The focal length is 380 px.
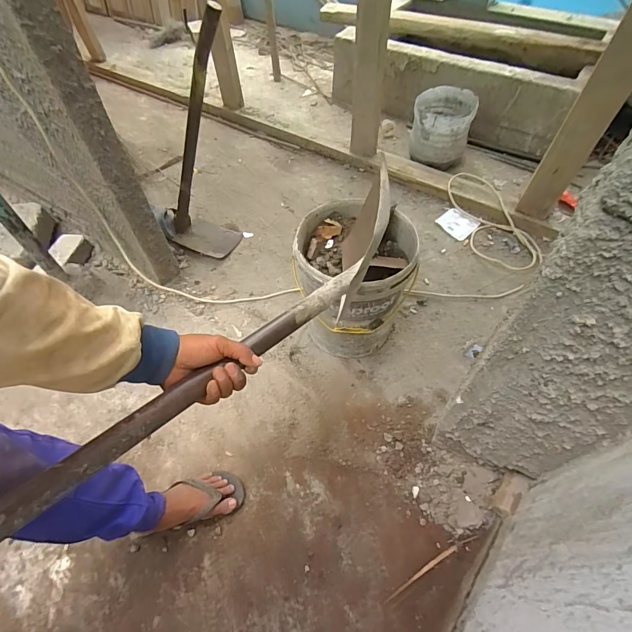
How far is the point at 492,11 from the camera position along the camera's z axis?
6.133 feet

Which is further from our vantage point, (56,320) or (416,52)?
(416,52)

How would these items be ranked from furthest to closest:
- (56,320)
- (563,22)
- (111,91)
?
(111,91) → (563,22) → (56,320)

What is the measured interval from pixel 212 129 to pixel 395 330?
1.42 m

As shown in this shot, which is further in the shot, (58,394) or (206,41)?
(58,394)

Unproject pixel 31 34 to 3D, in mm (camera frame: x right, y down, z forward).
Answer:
(-523, -517, 690)

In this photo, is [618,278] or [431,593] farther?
[431,593]

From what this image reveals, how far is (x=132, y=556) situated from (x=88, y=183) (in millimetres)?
931

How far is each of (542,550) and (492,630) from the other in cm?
13.4

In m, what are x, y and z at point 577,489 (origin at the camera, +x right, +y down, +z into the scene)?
(0.376, 0.249, 0.541)

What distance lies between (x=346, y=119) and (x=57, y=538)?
6.374 ft

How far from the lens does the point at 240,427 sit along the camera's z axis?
1012 mm

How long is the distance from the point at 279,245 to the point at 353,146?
588mm

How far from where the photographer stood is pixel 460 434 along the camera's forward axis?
76.8 cm

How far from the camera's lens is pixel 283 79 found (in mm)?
2117

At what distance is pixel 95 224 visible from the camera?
47.12 inches

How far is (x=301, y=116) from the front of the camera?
6.452 feet

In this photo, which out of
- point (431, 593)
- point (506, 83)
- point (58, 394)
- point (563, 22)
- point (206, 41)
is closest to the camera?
point (431, 593)

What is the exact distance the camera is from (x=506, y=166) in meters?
1.66

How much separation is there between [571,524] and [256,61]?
268.1 centimetres

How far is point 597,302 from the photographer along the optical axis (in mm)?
399

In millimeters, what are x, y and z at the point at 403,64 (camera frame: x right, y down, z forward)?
(396, -1133, 1697)

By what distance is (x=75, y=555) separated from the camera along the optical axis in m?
0.86
